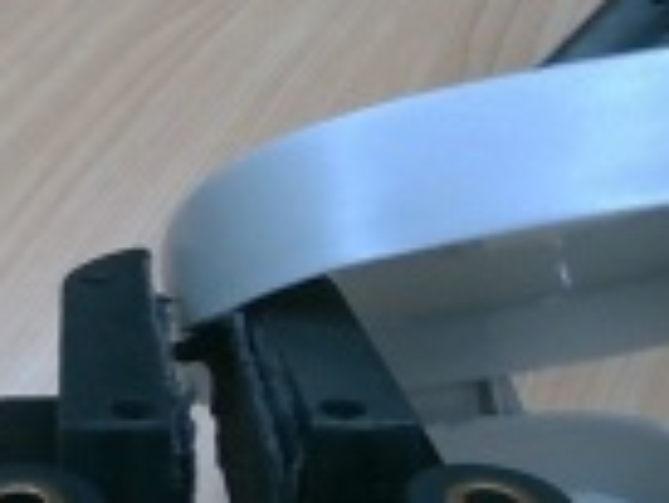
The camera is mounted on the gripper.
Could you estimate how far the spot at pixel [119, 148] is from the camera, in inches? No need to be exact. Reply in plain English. Its depth is about 14 in.
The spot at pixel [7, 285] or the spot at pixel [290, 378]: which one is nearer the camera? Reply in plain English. the spot at pixel [290, 378]
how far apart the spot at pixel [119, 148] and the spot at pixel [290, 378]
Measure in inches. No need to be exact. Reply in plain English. I'd say 11 in.
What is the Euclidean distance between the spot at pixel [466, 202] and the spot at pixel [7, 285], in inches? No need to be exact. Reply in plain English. About 10 in.
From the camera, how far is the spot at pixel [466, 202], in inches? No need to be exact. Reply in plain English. The spot at pixel [466, 202] sits about 4 in away.
